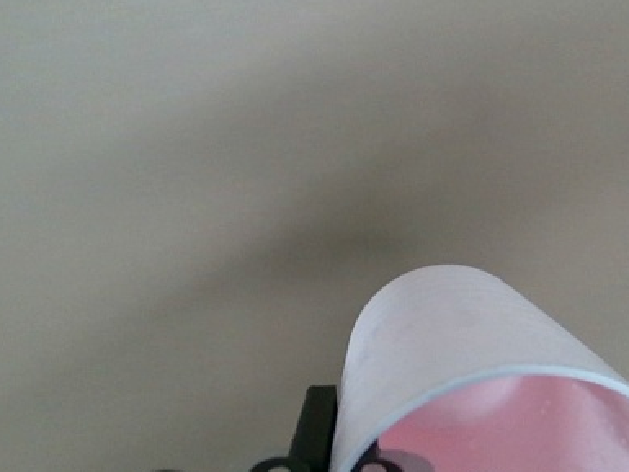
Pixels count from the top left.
Looking through the camera, the surface at [419, 289] is about 0.182 meters away.
The scene depth at the surface at [25, 361] is 0.333 meters.
From the surface at [419, 289] to the surface at [35, 418] it is 0.247 meters.
